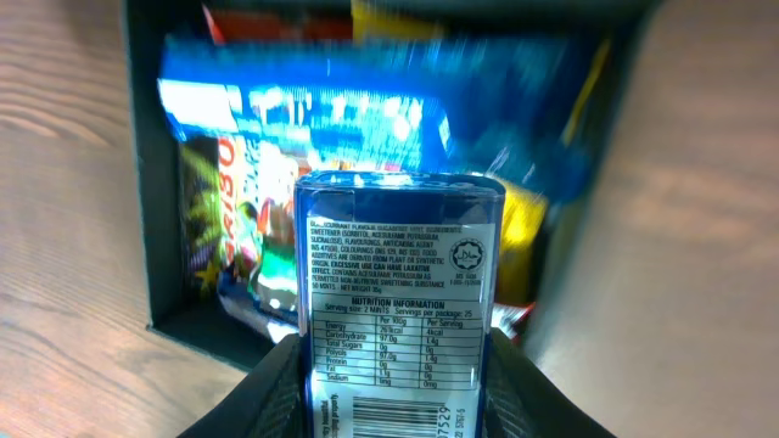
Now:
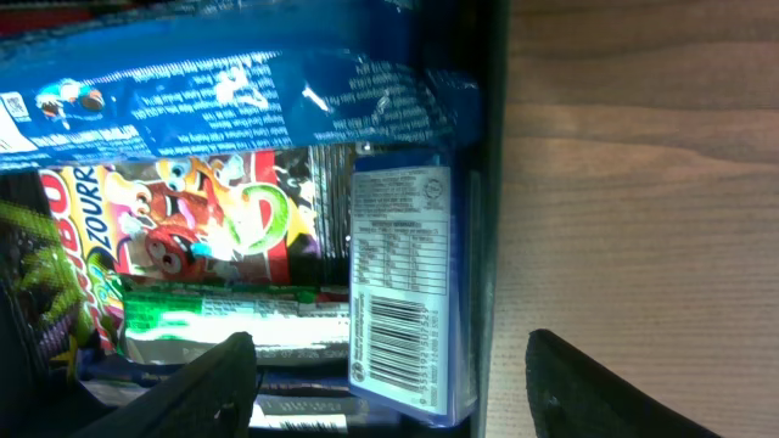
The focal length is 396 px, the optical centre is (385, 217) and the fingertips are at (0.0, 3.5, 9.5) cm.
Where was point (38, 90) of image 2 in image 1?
[252, 88]
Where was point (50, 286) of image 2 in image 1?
[205, 220]
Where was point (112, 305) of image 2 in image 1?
[247, 248]
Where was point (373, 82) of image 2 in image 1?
[499, 137]
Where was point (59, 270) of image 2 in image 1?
[212, 209]
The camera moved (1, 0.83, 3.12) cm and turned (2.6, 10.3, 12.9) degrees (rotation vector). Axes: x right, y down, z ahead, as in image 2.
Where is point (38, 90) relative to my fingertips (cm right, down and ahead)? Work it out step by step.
In image 1: (252, 88)
Lens distortion: small
Corrected for the turn = (252, 88) rotated by (-2.6, -10.3, -12.9) degrees = (143, 141)
Parallax in x = 143 − 38 = 105 px
Pixels from centre = 143 − 385 = -242 px
Depth = (focal length × move right − pixels from centre × move ahead) / parallax = (396 × 1 − (-242) × 3.12) / 105 = (396 − (-755.04)) / 105 = 1151.04 / 105 = 11.0 cm
Right of the camera ≈ -9.8 cm
Down from the camera ≈ -3.6 cm
From the fingertips = (right, down, depth) − fingertips = (-9.8, -3.6, 11.0) − (0.0, 3.5, 9.5) = (-9.8, -7.1, 1.5) cm
Between the fingers? no
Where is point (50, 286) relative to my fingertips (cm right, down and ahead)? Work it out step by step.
In image 1: (205, 220)
Lens distortion: small
Corrected for the turn = (205, 220) rotated by (-2.6, -10.3, -12.9) degrees = (118, 292)
Parallax in x = 118 − 50 = 68 px
Pixels from centre = 118 − 385 = -267 px
Depth = (focal length × move right − pixels from centre × move ahead) / parallax = (396 × 1 − (-267) × 3.12) / 68 = (396 − (-833.04)) / 68 = 1229.04 / 68 = 18.1 cm
Right of the camera ≈ -15.5 cm
Down from the camera ≈ 3.2 cm
From the fingertips = (right, down, depth) − fingertips = (-15.5, 3.2, 18.1) − (0.0, 3.5, 9.5) = (-15.5, -0.3, 8.6) cm
Between the fingers? no
